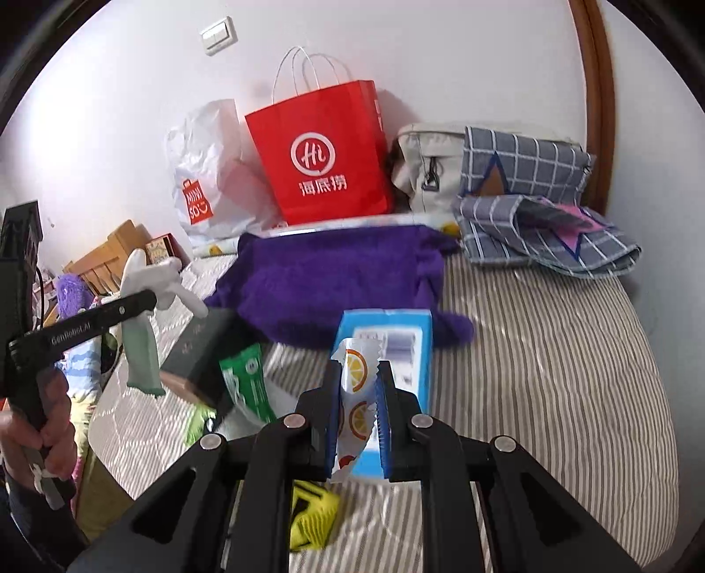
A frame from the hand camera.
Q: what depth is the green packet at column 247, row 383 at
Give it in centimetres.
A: 25.6cm.
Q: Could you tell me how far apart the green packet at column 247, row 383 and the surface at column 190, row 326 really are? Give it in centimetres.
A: 13.0cm.
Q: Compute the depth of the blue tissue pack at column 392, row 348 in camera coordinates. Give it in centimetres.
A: 23.0cm.
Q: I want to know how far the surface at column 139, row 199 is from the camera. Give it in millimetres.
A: 697mm.
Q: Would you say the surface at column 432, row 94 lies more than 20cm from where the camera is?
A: Yes.
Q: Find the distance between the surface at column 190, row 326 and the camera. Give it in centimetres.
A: 30.9cm.
